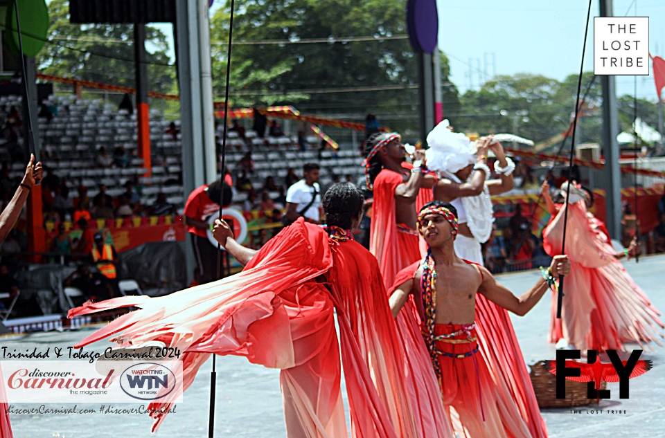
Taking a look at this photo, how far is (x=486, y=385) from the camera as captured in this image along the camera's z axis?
14.2ft

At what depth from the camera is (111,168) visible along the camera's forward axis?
21.1 m

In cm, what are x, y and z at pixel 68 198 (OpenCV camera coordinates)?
(-508, -40, 1666)

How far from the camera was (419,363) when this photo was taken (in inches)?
165

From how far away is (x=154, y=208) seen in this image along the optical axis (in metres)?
16.4

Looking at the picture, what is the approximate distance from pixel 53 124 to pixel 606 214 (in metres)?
16.3

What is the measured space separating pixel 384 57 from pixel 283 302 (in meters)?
44.4

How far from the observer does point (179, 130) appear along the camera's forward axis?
2531cm

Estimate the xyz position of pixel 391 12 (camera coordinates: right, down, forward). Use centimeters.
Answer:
(313, -1103, 4616)

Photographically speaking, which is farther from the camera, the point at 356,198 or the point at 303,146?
the point at 303,146

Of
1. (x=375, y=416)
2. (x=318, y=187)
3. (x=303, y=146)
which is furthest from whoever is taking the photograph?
(x=303, y=146)

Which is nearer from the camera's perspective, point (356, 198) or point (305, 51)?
point (356, 198)

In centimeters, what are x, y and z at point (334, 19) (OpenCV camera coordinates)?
(13, -1066, 4616)

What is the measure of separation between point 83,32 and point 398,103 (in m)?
18.9

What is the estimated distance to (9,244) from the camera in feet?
41.2

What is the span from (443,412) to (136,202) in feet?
45.9

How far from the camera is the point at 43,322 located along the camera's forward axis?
9.24 m

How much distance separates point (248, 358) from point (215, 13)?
1958 inches

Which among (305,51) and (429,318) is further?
(305,51)

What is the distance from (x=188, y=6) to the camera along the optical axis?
11383 millimetres

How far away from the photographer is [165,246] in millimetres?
12320

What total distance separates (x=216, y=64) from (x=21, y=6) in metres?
32.9

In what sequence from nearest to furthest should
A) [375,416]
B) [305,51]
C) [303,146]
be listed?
[375,416], [303,146], [305,51]
